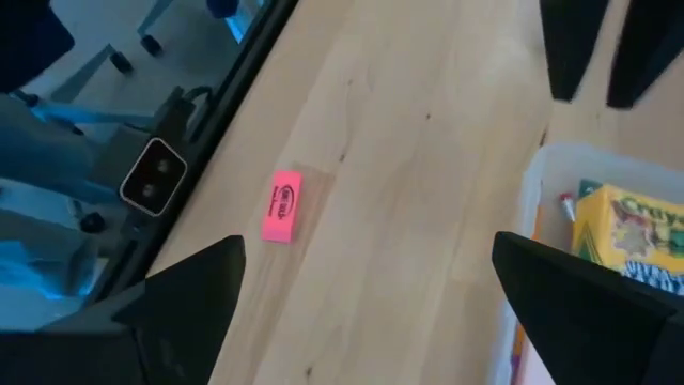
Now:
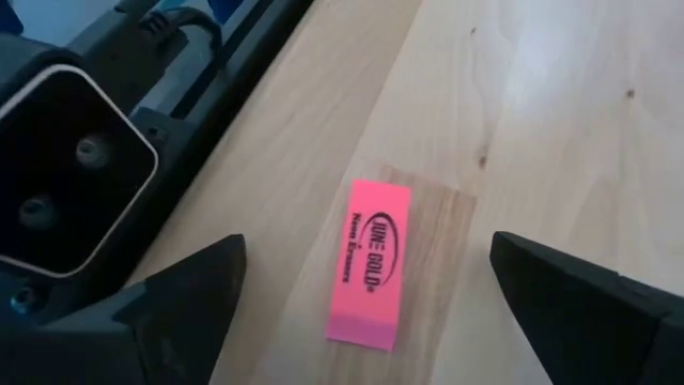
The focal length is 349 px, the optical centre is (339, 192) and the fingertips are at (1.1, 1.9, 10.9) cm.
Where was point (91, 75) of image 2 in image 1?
[162, 138]
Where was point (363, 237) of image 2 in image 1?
[278, 197]
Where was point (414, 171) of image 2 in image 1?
[307, 164]
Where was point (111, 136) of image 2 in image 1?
[169, 159]
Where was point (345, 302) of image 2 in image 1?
[269, 224]
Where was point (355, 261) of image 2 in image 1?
[274, 207]
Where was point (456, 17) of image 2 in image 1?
[341, 73]
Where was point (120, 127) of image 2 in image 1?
[172, 156]
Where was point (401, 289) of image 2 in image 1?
[294, 218]
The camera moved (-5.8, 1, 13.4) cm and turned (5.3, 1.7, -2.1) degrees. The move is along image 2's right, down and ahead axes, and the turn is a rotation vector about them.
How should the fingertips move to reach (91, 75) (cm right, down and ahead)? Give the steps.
Same point in image 1: (162, 138)
Lens distortion: small
Corrected for the turn = (162, 138) rotated by (-5.3, -1.7, 2.1) degrees = (152, 163)
Shift in y = 163 - 75 = 88 px
Pixels from centre = 163 - 192 = -29 px
Depth = (focal length × move down - pixels from centre × move ahead) / shift = (349 × 1 - (-29) × 13.4) / 88 = (349 - (-388.6)) / 88 = 737.6 / 88 = 8.4 cm
Right of the camera = (x - centre x) × depth / focal length = (91 - 339) × 8.4 / 349 = -6.0 cm
Down from the camera = (y - centre y) × depth / focal length = (75 - 192) × 8.4 / 349 = -2.8 cm
Offset = (right, down, depth) - fingertips = (-6.0, -2.8, 8.4) - (1.1, 1.9, 10.9) = (-7.1, -4.7, -2.5) cm
Would closing now pinch that exact spot? no
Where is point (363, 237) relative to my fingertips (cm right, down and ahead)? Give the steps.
Same point in image 1: (278, 197)
Lens distortion: small
Corrected for the turn = (278, 197) rotated by (-5.3, -1.7, 2.1) degrees = (266, 227)
Shift in x = 266 - 363 = -97 px
Pixels from centre = 266 - 339 = -73 px
Depth = (focal length × move right - pixels from centre × move ahead) / shift = (349 × (-5.8) - (-73) × 13.4) / (-97) = (-2024.2 - (-978.2)) / (-97) = -1046 / (-97) = 10.8 cm
Right of the camera = (x - centre x) × depth / focal length = (363 - 339) × 10.8 / 349 = 0.7 cm
Down from the camera = (y - centre y) × depth / focal length = (237 - 192) × 10.8 / 349 = 1.4 cm
Offset = (right, down, depth) - fingertips = (0.7, 1.4, 10.8) - (1.1, 1.9, 10.9) = (-0.4, -0.5, -0.1) cm
Would closing now pinch that exact spot? yes
